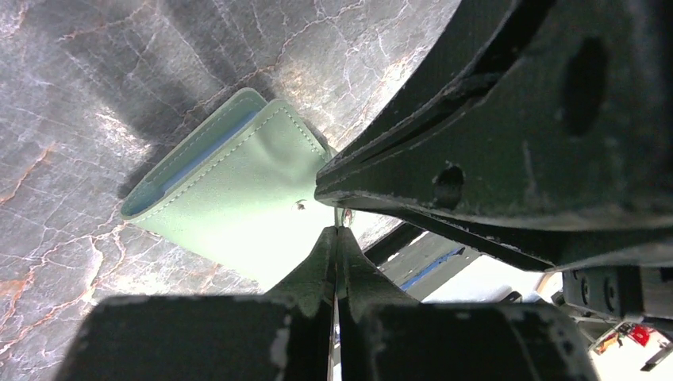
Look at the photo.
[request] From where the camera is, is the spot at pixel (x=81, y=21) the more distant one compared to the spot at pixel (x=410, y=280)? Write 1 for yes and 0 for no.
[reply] 0
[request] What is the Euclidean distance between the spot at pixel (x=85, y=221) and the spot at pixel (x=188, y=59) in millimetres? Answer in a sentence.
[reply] A string stretched from the spot at pixel (x=85, y=221) to the spot at pixel (x=188, y=59) would measure 80 millimeters.
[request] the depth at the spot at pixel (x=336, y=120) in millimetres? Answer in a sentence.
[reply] Looking through the camera, the spot at pixel (x=336, y=120) is about 172 millimeters away.
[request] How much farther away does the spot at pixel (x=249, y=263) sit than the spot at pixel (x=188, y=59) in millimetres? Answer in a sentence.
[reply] The difference in camera distance, the spot at pixel (x=249, y=263) minus the spot at pixel (x=188, y=59), is 64 millimeters.
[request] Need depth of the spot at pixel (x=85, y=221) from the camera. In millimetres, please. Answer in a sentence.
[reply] The estimated depth of the spot at pixel (x=85, y=221) from the camera is 139 millimeters.
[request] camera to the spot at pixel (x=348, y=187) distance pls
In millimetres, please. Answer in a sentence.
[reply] The spot at pixel (x=348, y=187) lies at roughly 101 millimeters from the camera.
